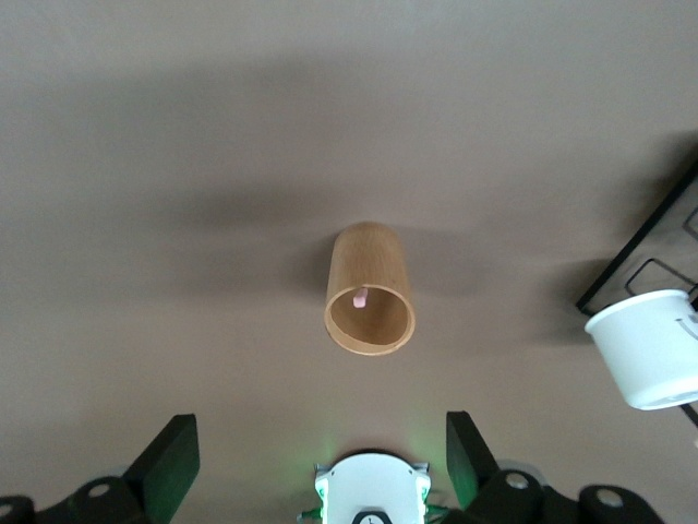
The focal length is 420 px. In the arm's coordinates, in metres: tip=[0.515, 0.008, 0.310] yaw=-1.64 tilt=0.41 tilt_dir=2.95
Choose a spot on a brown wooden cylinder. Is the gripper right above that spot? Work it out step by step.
Brown wooden cylinder: pixel (366, 255)
Going straight down, the gripper lands at: (353, 169)
Offset right in the picture ≈ 0.016 m
Offset up in the picture ≈ -0.065 m
Picture right, in the arm's axes = (cos(yaw), sin(yaw)) = (cos(-1.64), sin(-1.64)) = (-0.069, -0.998)
Picture up, in the arm's axes = (-sin(yaw), cos(yaw)) = (0.998, -0.069)
Move = offset right × picture right + offset up × picture up = 0.016 × (-0.069, -0.998) + (-0.065) × (0.998, -0.069) = (-0.066, -0.011) m
New position = tip + move = (0.515, 0.008) + (-0.066, -0.011) = (0.449, -0.003) m
Length of the move = √((-0.066)² + (-0.011)²) = 0.067 m
Lined up (within 0.02 m)? 0.067 ≥ 0.02, so no
